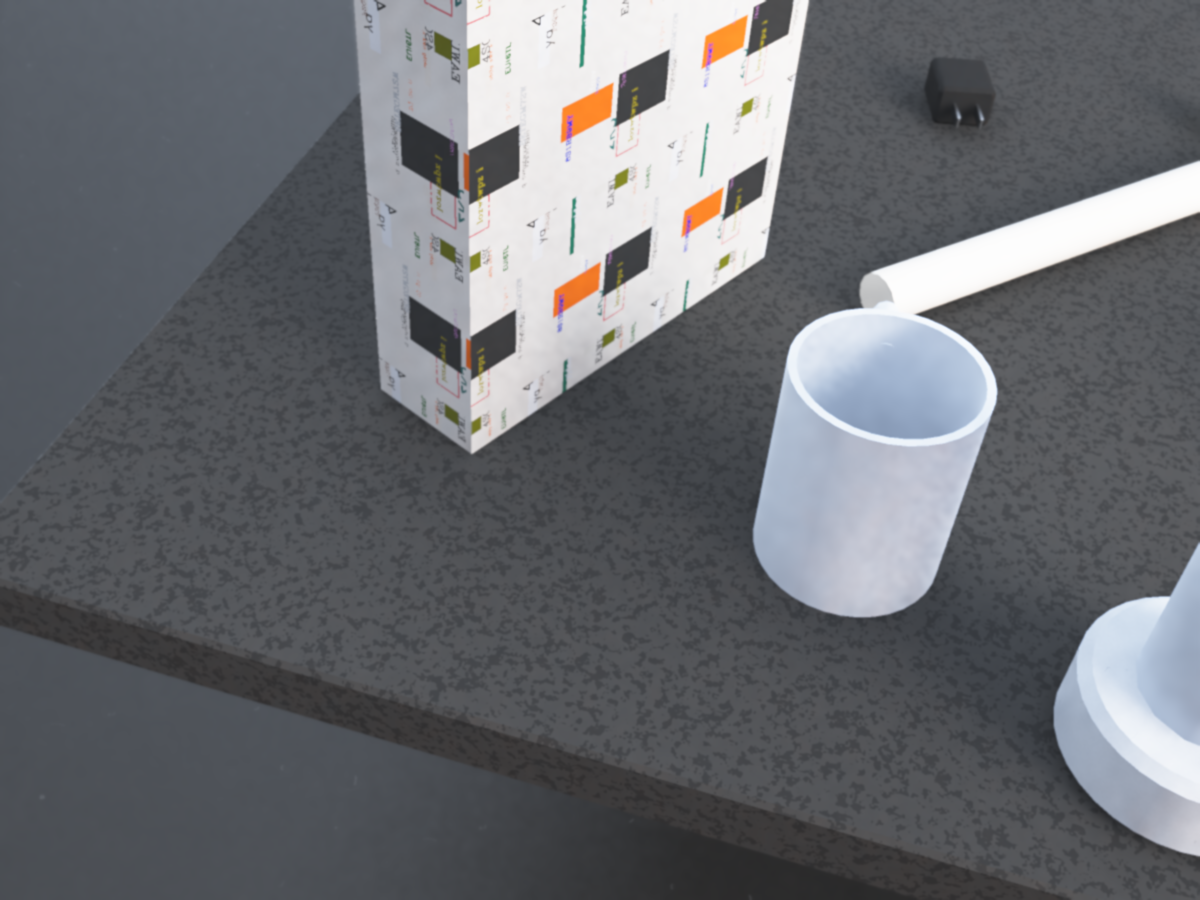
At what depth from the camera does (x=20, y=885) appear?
3.481 feet

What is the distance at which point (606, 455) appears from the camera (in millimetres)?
567

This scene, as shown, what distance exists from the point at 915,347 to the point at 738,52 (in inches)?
5.81

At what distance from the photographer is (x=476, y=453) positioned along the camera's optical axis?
22.17 inches

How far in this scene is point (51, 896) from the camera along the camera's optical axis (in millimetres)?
1056

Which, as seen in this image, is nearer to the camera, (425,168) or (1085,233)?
(425,168)

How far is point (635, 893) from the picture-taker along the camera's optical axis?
3.563ft

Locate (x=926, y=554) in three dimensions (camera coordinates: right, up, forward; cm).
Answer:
(11.8, -3.8, 49.8)

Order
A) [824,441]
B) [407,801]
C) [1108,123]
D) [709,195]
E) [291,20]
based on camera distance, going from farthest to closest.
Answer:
[291,20] > [407,801] > [1108,123] > [709,195] > [824,441]

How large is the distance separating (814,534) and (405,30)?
223mm

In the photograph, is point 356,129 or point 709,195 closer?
point 709,195

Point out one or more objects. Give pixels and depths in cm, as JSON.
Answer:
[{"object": "charger", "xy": [959, 91], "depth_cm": 75.9}]

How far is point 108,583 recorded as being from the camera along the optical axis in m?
0.503

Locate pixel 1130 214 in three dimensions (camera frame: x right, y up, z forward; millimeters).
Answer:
(263, 117, 682)

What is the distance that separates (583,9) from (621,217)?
10.4 centimetres

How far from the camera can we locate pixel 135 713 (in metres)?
1.179

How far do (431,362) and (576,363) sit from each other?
0.230ft

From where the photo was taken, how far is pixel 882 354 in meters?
0.513
